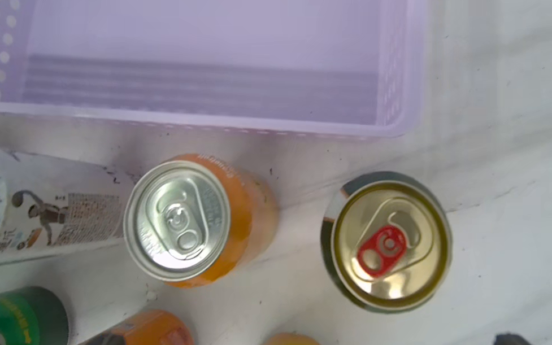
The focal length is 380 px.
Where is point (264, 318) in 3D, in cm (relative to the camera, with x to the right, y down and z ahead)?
(-0.7, 10.0, 29.6)

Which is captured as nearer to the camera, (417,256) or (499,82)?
(417,256)

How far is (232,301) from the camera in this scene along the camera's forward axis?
301 millimetres

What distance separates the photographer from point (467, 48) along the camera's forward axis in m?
0.280

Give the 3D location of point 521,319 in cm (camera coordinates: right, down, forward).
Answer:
(17.4, 9.7, 26.2)

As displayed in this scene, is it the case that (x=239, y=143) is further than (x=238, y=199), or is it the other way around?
(x=239, y=143)

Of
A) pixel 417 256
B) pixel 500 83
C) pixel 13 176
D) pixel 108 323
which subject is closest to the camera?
pixel 417 256

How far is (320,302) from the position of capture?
0.289 m

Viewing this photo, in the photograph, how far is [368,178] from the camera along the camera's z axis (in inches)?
7.20

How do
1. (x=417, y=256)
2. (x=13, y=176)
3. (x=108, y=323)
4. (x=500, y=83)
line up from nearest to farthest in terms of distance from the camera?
(x=417, y=256)
(x=13, y=176)
(x=500, y=83)
(x=108, y=323)

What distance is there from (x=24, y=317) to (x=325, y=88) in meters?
0.258

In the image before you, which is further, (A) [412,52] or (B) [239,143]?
(B) [239,143]

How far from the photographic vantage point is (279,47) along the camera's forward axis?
0.305 metres

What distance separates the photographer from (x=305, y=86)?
0.983ft

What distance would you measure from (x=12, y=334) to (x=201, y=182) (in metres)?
0.174

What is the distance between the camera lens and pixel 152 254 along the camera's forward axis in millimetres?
195

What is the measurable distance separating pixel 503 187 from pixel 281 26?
0.209 metres

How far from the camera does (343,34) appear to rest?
0.973 feet

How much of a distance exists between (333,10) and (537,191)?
0.203 metres

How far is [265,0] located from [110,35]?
0.449ft

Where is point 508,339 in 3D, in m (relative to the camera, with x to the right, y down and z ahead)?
(0.058, 0.038, 0.092)

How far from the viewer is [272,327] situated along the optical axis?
0.295 metres

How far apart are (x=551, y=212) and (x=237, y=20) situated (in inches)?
11.00
